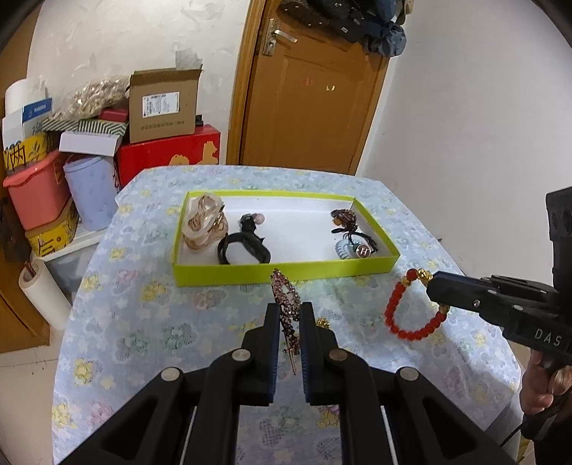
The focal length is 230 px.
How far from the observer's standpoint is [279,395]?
0.510 ft

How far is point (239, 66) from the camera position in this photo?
77.9 centimetres

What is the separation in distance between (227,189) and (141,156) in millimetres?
506

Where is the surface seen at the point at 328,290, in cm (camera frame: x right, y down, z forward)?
(4.9, 6.6, 25.8)

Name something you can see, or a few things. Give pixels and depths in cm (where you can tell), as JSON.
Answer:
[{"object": "red bracelet", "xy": [408, 311]}, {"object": "hair clip", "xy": [286, 299], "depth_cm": 13.5}]

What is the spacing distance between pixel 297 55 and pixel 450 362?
1.161 metres

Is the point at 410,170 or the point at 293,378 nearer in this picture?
the point at 293,378

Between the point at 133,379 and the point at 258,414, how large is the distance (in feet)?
0.361

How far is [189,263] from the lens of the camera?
0.816 feet

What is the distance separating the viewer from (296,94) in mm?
972

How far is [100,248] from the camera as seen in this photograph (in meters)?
0.237

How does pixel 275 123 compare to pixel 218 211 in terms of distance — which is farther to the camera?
pixel 275 123

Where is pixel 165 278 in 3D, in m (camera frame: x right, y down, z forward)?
(-0.133, 0.049, 0.228)

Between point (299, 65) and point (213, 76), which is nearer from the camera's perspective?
point (213, 76)

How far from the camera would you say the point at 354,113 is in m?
1.226

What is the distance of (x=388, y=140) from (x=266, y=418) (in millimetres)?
1586

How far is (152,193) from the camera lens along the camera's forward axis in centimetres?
35.9

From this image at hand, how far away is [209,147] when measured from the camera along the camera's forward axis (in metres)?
0.808
